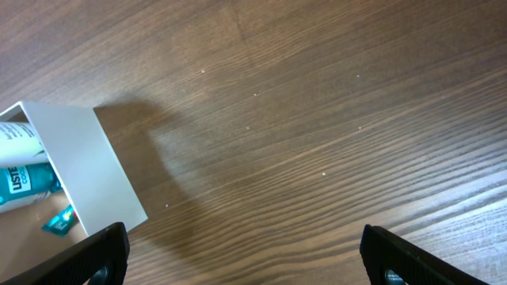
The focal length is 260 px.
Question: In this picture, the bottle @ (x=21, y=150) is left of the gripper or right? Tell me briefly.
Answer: Relative to the end effector, the bottle @ (x=21, y=150) falls on the left.

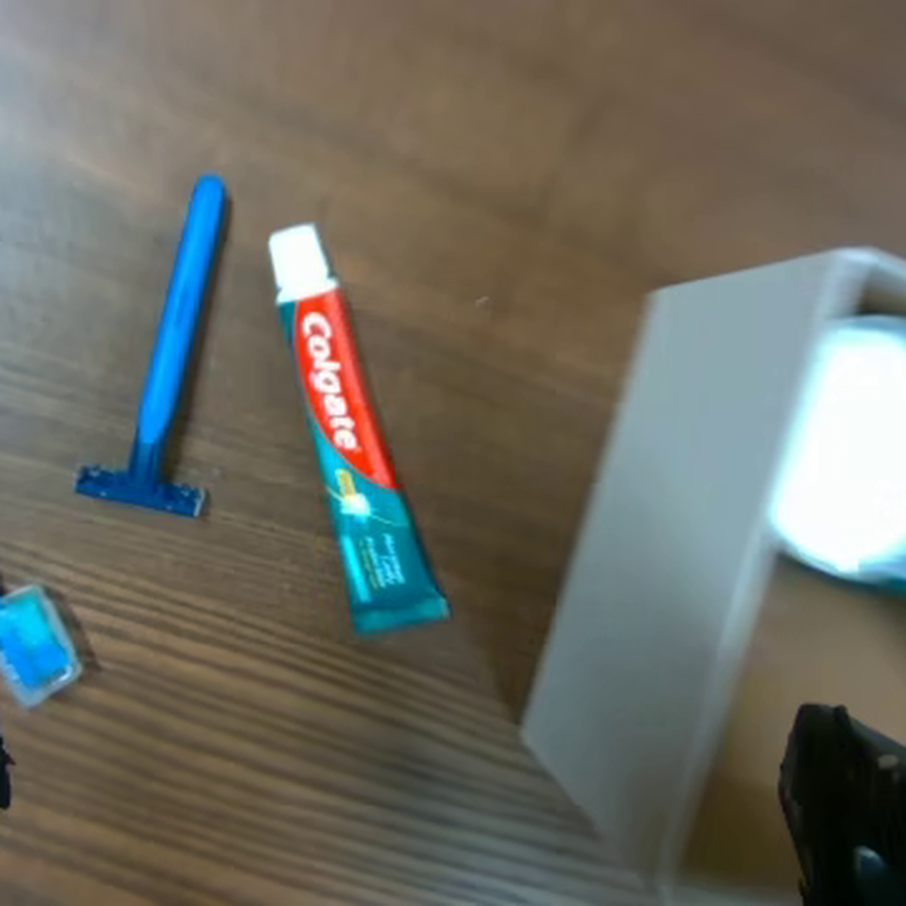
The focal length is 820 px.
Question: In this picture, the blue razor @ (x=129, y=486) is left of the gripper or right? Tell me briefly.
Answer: Relative to the end effector, the blue razor @ (x=129, y=486) falls on the left.

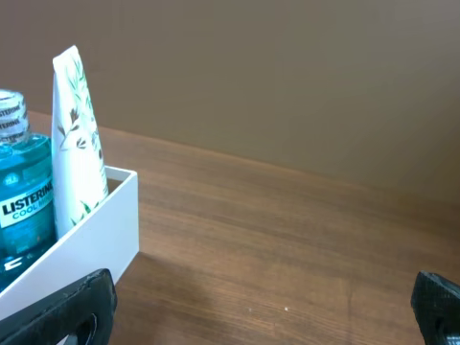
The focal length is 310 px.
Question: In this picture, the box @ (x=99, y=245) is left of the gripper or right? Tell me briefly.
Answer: Relative to the end effector, the box @ (x=99, y=245) falls on the left.

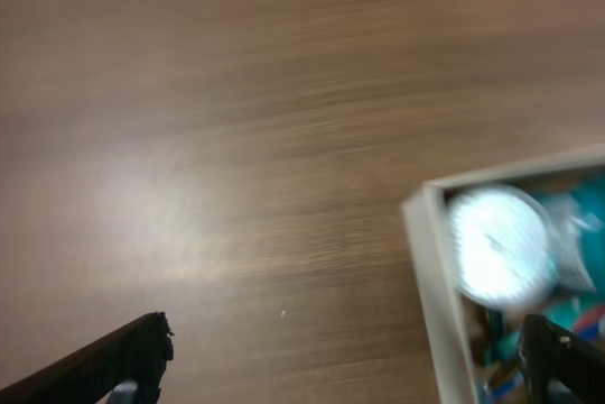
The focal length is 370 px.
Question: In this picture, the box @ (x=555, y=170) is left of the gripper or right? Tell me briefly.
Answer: Relative to the end effector, the box @ (x=555, y=170) falls on the right.

